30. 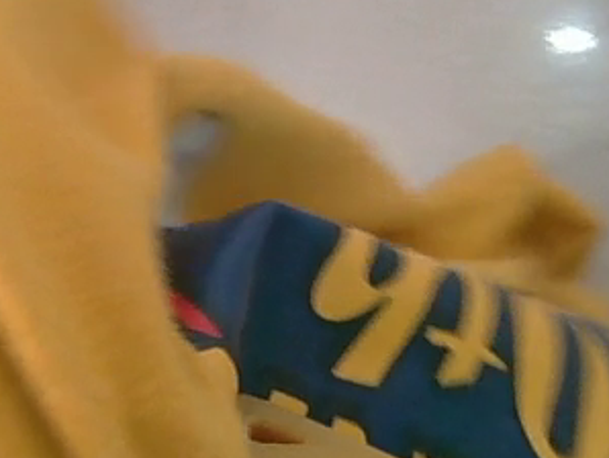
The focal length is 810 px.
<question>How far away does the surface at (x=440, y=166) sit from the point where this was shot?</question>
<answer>about 44.1 centimeters</answer>
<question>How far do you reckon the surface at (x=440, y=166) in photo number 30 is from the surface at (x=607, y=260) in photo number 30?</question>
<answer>about 9.9 centimeters</answer>
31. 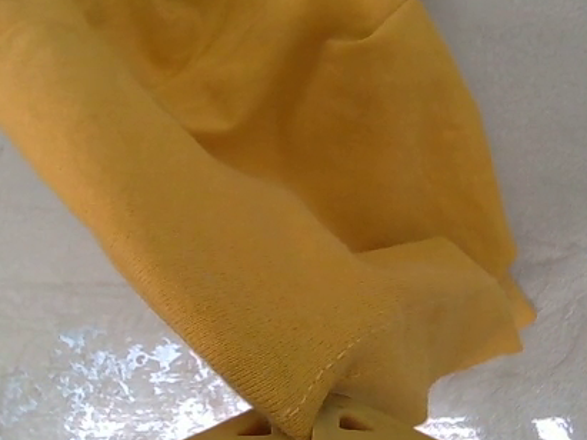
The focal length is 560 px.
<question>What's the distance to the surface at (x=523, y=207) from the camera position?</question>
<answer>about 18.8 centimeters</answer>
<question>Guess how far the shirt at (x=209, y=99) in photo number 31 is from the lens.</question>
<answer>about 19.0 centimeters</answer>
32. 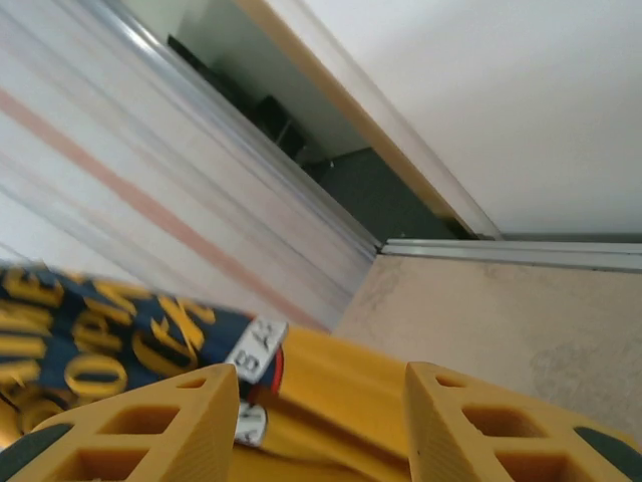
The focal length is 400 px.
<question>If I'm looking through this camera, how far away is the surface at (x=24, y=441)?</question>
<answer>about 6.1 centimeters</answer>
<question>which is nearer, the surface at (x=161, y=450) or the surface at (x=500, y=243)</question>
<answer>the surface at (x=161, y=450)</answer>
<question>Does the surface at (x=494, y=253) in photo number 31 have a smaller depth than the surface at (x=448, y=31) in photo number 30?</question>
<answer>yes</answer>
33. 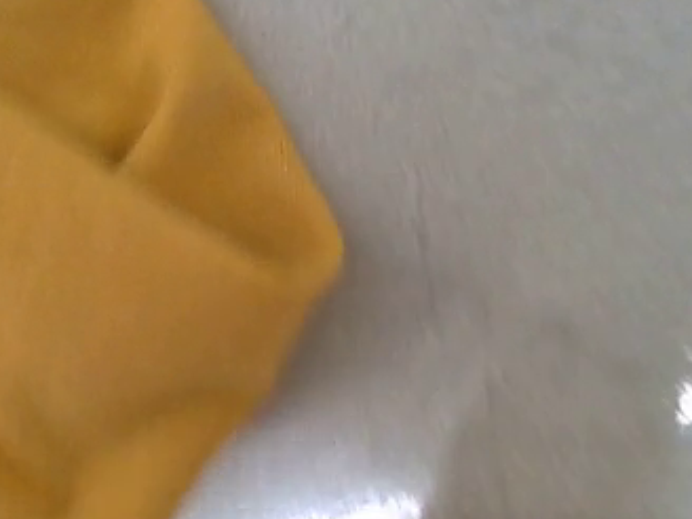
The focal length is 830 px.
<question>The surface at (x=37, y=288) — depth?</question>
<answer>about 9.7 centimeters</answer>
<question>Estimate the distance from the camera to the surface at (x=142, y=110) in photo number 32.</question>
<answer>about 75.6 centimeters</answer>
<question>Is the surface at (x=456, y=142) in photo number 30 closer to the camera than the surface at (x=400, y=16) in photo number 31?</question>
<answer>no</answer>
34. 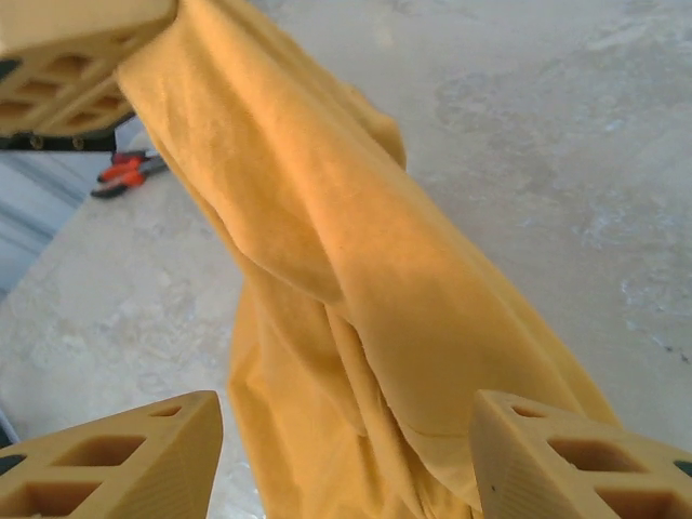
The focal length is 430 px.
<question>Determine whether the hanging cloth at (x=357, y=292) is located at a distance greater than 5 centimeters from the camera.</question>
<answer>yes</answer>
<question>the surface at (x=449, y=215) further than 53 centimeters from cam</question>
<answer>no</answer>
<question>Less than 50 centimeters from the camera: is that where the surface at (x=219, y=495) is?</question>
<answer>yes</answer>
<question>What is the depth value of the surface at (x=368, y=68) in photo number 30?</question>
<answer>about 49.5 centimeters</answer>
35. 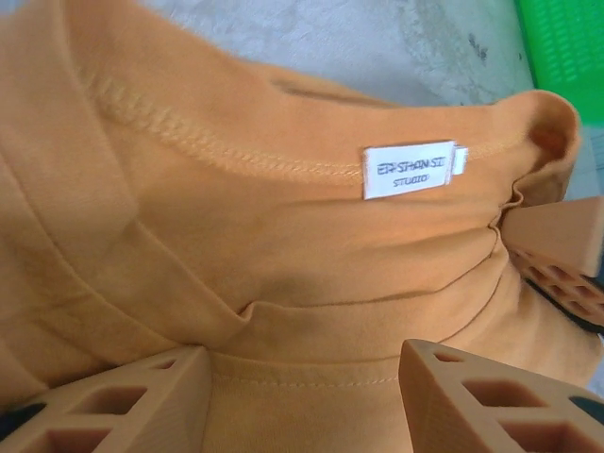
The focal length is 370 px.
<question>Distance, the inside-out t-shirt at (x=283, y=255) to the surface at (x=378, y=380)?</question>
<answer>about 5.3 centimeters</answer>
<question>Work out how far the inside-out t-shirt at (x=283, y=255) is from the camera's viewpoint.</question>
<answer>about 11.2 centimeters</answer>
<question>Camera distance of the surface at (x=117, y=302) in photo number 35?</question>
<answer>about 8.5 centimeters</answer>
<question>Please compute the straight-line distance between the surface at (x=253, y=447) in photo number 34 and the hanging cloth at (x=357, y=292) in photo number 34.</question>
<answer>about 27.1 centimeters</answer>
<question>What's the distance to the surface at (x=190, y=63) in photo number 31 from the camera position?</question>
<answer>about 19.6 centimeters</answer>
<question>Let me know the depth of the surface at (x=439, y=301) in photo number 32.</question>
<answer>about 71.0 centimeters</answer>
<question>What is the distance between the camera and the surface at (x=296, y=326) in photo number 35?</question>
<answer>about 11.1 centimeters</answer>
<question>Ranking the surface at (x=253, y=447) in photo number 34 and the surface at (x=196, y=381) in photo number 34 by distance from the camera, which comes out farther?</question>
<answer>the surface at (x=196, y=381) in photo number 34</answer>
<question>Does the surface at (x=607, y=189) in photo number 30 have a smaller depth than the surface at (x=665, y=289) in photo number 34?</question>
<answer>no</answer>
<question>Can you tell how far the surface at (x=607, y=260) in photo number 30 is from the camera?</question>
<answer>about 37.9 centimeters</answer>
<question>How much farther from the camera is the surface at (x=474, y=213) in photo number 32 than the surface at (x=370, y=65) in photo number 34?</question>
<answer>24.6 centimeters</answer>
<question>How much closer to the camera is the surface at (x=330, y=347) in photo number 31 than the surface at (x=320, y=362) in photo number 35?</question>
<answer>3.1 centimeters</answer>
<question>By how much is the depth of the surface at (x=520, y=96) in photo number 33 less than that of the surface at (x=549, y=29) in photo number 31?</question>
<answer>9.4 centimeters</answer>
